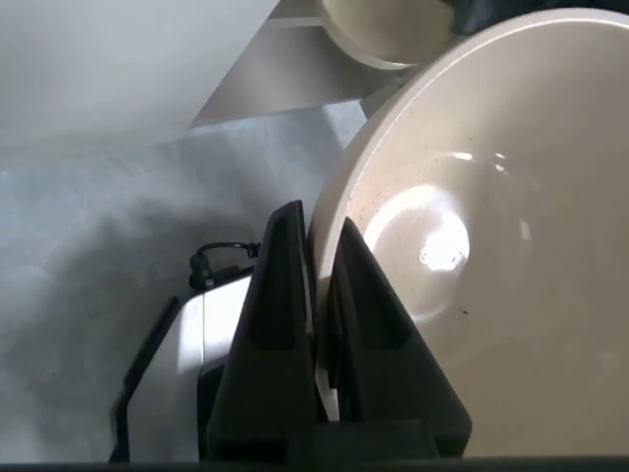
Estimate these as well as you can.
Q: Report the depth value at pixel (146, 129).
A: 52.1 centimetres
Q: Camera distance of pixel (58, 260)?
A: 64.3 centimetres
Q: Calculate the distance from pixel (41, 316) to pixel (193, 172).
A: 34.8 centimetres
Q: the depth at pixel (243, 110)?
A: 70.8 centimetres
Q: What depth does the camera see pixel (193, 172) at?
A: 77.2 centimetres
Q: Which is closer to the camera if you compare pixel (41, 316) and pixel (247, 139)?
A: Pixel (41, 316)
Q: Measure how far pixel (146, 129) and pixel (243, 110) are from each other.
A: 22.1 centimetres
